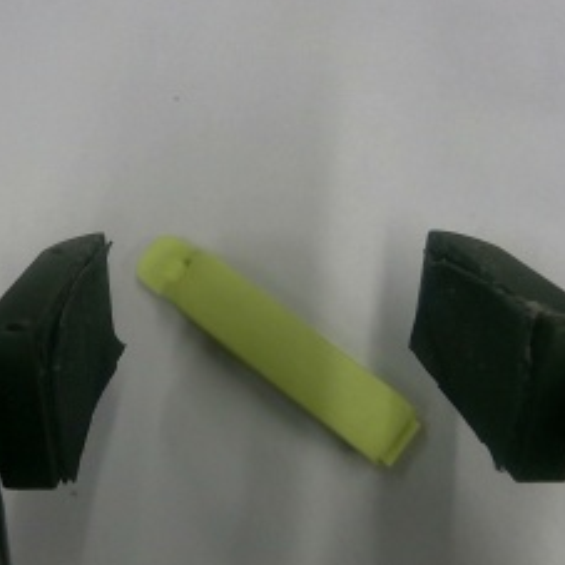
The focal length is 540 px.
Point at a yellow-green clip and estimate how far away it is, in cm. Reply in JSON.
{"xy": [280, 352], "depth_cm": 10.3}
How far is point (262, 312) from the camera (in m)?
0.11
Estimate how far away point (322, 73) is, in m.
0.13
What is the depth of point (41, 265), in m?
0.09
